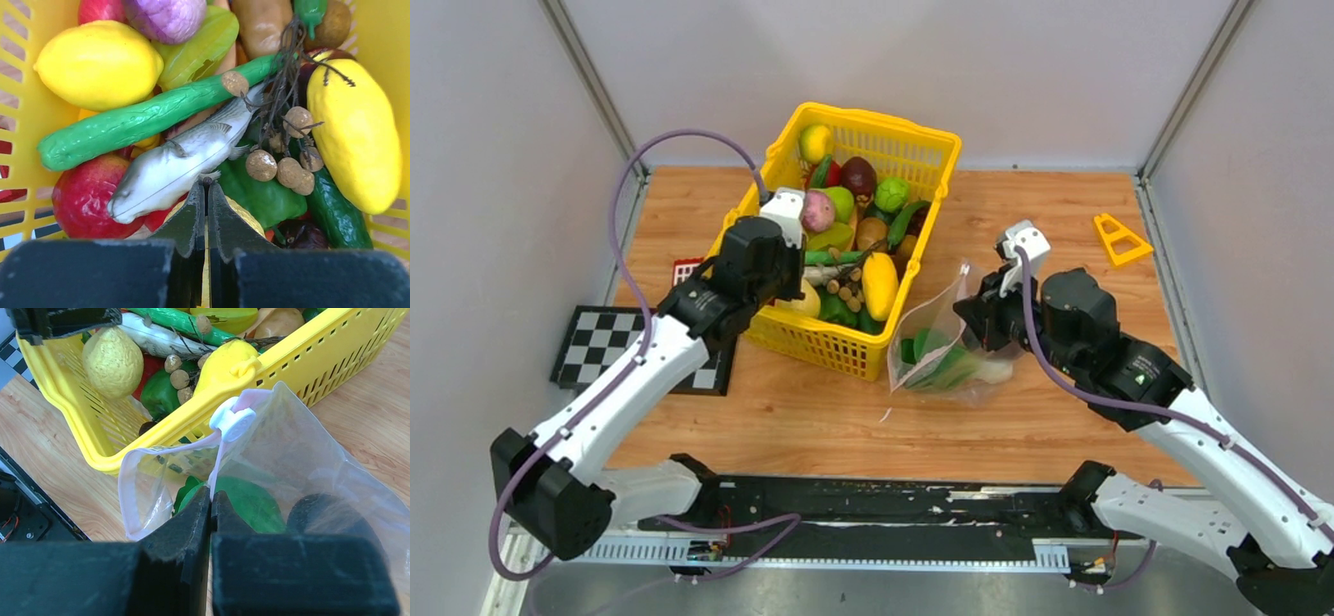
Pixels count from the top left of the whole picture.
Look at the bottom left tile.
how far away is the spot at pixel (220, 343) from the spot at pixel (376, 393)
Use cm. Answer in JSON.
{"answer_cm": 27.5}
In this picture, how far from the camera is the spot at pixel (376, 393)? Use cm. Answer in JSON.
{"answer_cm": 43.4}
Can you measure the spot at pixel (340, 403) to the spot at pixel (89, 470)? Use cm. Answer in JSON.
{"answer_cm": 45.8}
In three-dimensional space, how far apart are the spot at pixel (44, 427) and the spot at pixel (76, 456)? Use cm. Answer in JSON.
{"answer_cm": 11.2}
